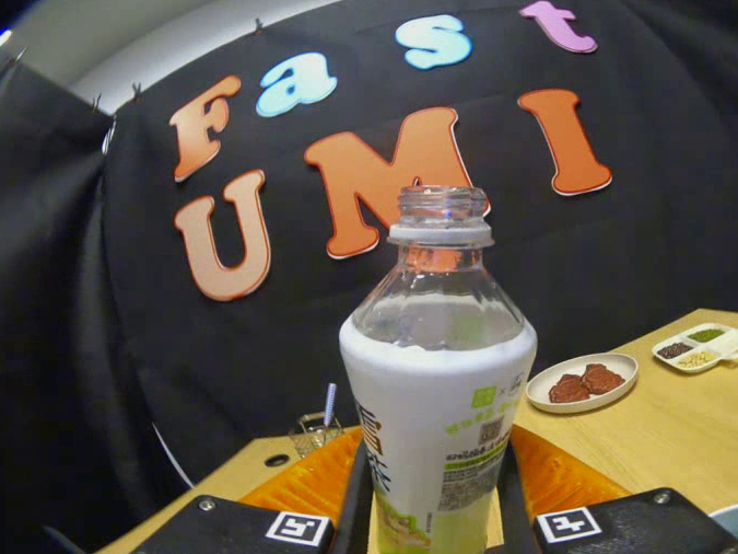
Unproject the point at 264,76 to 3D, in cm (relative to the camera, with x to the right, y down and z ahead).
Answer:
(-32.4, -63.2, 82.5)

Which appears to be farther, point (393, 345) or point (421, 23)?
point (421, 23)

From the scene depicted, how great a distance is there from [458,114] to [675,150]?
56.4 cm

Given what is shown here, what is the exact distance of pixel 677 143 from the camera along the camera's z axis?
586mm

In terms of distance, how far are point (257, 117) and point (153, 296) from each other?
1.897 ft

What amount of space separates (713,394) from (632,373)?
14.5 cm

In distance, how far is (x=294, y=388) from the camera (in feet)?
2.39

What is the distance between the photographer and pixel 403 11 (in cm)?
77.9

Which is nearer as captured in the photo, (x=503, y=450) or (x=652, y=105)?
(x=503, y=450)

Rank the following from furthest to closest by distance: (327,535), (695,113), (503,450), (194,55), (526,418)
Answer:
(194,55) > (695,113) > (526,418) > (503,450) > (327,535)

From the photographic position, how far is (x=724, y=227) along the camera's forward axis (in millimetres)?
550

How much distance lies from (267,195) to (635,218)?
0.81 m

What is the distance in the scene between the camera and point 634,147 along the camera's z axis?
0.61 meters

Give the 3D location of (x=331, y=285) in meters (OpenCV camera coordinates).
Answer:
(-0.075, 0.018, 0.710)

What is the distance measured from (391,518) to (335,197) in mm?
672

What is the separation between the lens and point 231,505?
2.88 inches

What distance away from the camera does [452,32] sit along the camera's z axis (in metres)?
0.72

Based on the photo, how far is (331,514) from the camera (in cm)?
8.1

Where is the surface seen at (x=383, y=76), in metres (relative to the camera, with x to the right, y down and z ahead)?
(0.010, -0.552, 0.737)

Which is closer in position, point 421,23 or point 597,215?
point 597,215

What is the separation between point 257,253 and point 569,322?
66.7 cm

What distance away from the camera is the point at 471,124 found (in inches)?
26.79

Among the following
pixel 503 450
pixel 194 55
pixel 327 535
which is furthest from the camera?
pixel 194 55
